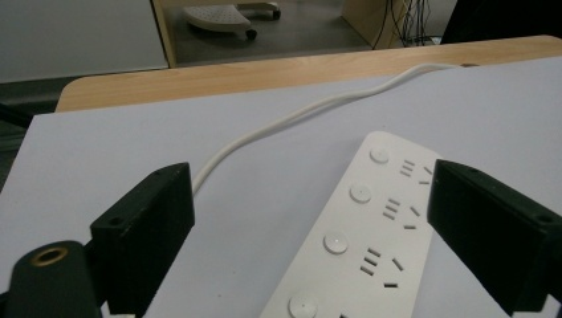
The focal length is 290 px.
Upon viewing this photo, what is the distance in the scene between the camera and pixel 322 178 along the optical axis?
244 mm

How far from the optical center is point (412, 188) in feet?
0.67

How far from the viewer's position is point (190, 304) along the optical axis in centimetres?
17.3

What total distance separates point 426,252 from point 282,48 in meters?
1.60

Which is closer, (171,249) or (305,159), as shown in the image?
(171,249)

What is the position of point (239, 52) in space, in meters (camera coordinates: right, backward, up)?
(-0.228, -1.559, 0.581)

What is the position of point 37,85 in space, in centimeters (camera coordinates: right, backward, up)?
(-100.8, -118.1, 30.6)

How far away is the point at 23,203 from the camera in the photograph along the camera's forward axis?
20.9 centimetres

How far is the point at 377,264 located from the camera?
16.5 cm

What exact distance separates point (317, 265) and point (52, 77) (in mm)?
1462

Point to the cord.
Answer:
(297, 115)

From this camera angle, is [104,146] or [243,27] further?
[243,27]

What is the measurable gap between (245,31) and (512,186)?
5.576 feet

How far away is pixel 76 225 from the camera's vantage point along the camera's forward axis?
201 millimetres

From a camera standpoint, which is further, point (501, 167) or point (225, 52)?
point (225, 52)

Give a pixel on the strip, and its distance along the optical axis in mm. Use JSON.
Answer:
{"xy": [362, 232], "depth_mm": 178}

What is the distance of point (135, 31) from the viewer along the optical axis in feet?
3.80

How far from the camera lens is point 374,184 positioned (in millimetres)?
203

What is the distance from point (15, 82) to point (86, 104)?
1223 millimetres
